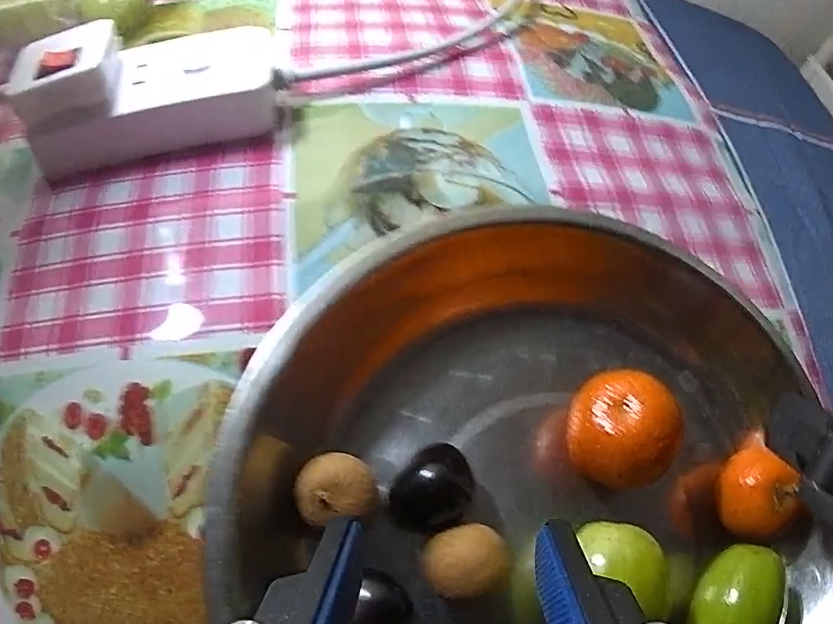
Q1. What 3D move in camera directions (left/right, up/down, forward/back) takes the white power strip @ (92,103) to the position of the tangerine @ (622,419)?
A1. 19.9cm right, 12.5cm down and 0.1cm forward

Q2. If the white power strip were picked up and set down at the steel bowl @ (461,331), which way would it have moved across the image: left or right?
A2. right

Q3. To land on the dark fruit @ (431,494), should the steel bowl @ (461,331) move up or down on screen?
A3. down

